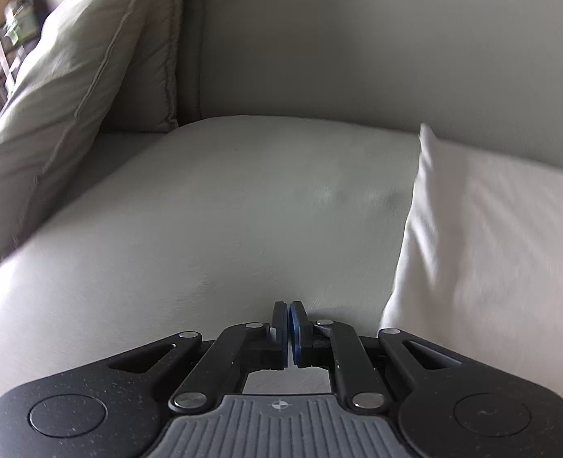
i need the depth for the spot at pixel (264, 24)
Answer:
0.36 m
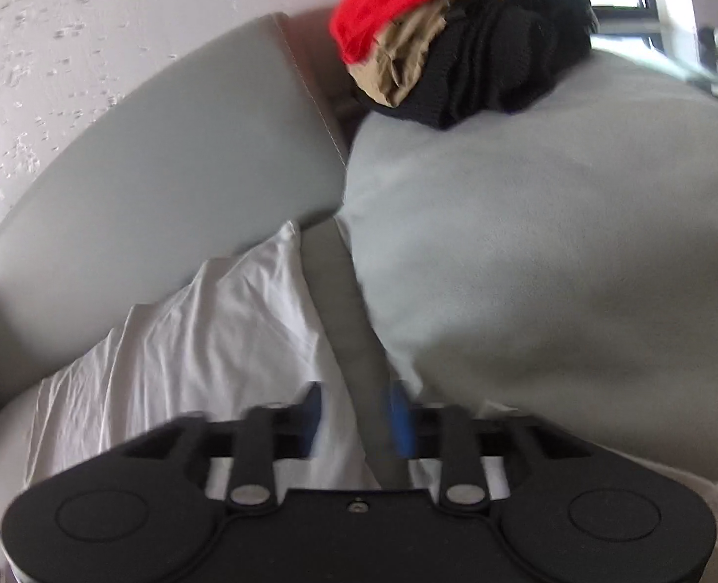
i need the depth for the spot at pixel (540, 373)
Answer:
0.12 m
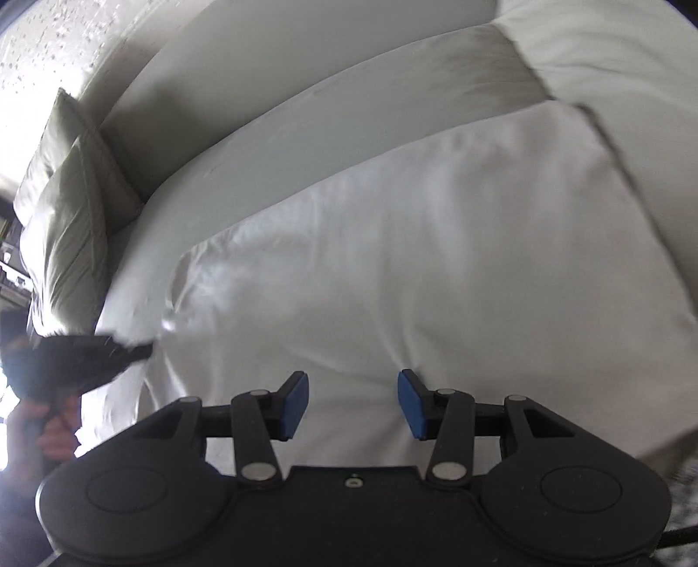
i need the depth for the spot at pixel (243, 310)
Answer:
0.25 m
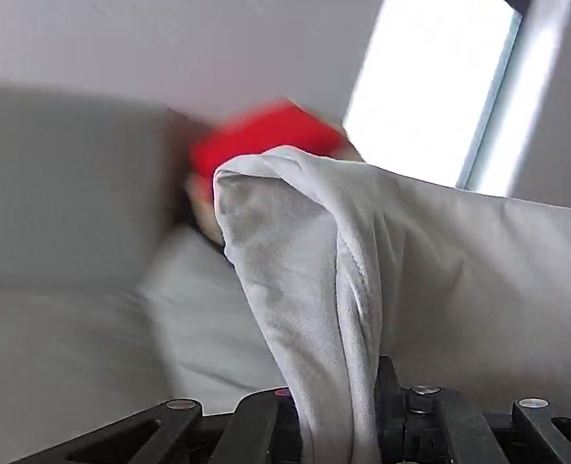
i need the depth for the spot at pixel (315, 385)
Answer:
0.10 m
